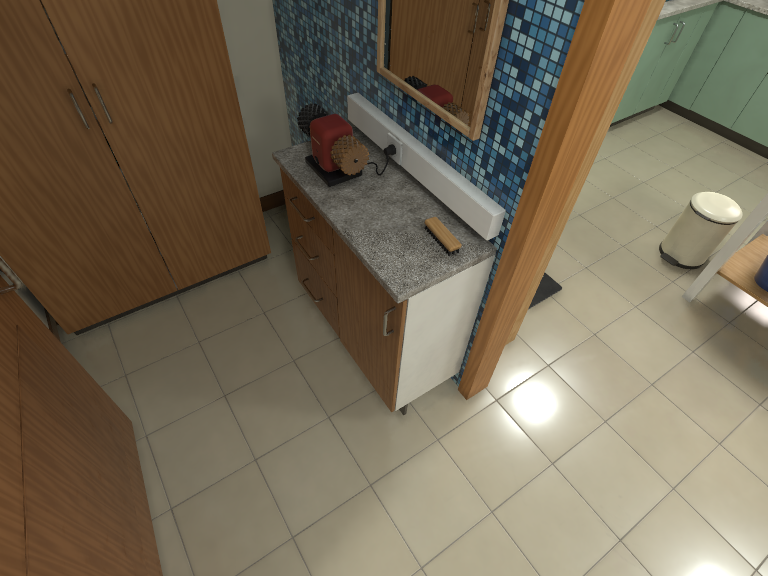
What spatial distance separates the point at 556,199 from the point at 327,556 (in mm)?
1414

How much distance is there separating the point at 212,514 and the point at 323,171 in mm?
1320

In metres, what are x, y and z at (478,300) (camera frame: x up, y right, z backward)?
(-0.044, 0.333, -1.607)

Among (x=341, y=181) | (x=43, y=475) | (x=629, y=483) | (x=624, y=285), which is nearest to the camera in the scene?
(x=43, y=475)

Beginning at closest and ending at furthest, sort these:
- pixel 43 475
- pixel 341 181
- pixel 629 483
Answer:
pixel 43 475 → pixel 341 181 → pixel 629 483

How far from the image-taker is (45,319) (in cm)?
212.5

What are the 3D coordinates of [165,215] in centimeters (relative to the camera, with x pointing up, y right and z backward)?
(31.1, -93.8, -195.6)

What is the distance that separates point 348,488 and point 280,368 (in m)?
0.625

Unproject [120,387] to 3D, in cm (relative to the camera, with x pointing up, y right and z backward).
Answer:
(-43.8, -116.0, -200.5)

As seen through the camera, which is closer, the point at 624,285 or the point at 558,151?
the point at 558,151

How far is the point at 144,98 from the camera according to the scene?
1.613 metres

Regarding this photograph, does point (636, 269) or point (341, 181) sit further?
point (636, 269)

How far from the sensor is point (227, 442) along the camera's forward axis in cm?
186.2

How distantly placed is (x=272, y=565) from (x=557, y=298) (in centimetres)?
180.7

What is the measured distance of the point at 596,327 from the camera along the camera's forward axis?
2.312 m

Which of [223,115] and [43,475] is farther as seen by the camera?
[223,115]

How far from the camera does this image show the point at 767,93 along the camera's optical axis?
3.179m

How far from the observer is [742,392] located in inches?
82.57

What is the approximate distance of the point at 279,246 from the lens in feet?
8.568

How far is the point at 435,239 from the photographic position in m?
1.429

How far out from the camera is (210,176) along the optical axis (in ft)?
6.415

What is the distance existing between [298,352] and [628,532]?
151.9 cm

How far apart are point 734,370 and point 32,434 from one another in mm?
2724
